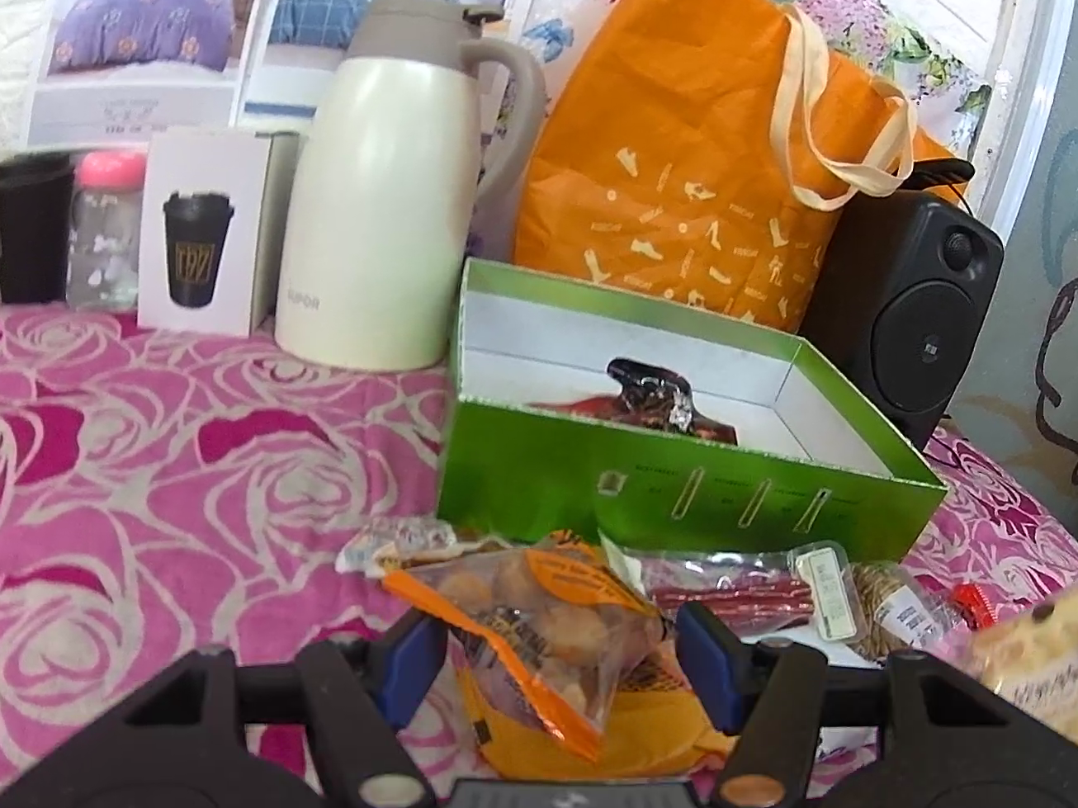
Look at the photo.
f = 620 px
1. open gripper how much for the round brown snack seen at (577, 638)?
~1.8 centimetres
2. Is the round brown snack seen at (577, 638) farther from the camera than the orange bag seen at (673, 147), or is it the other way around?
the orange bag
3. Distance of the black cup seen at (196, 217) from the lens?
~33.5 centimetres
